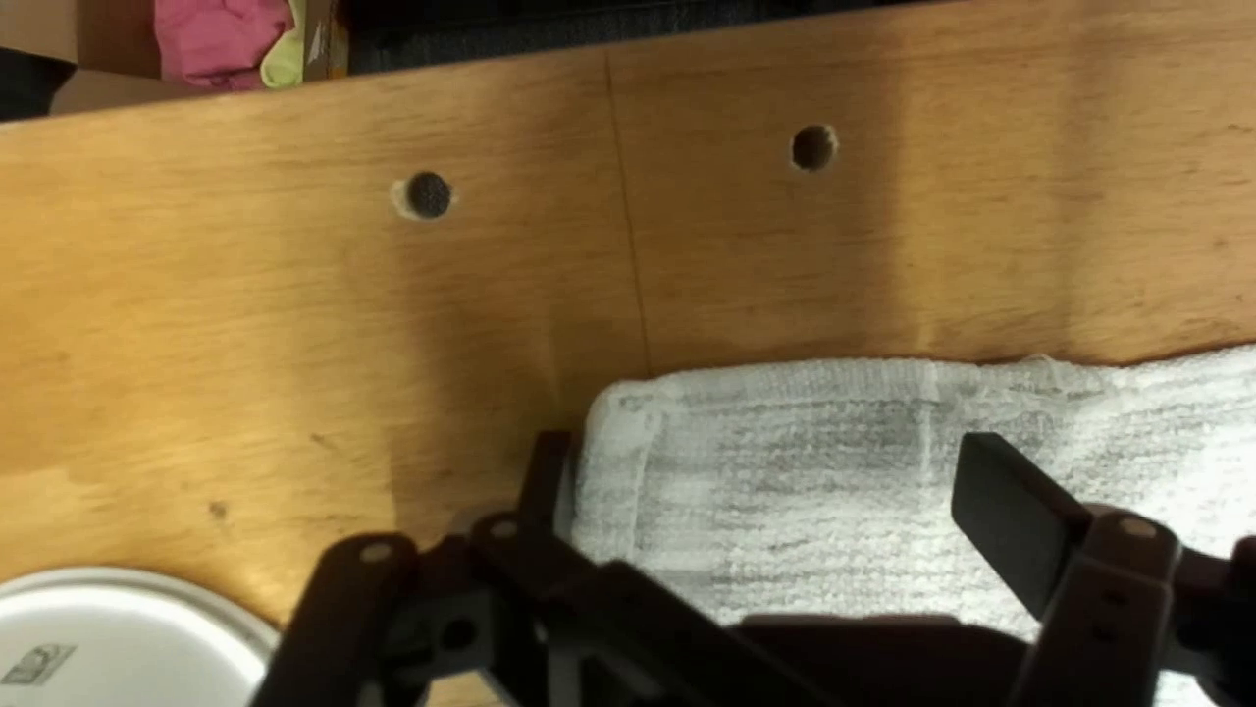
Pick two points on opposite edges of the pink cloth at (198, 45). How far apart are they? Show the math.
True size ≈ 12.7 cm
Edge pixels: (159, 45), (272, 45)
Size in the image = 272 - 159 = 113 px
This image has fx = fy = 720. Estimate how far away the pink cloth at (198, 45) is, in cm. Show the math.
Depth = focal length * true size / size in the image = 720 * 12.7 / 113 = 80.9 cm
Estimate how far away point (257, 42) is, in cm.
84.9
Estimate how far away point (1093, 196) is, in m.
0.160
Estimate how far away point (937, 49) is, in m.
0.148
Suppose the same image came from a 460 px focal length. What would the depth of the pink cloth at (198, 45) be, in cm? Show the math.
Depth = focal length * true size / size in the image = 460 * 12.7 / 113 = 51.7 cm
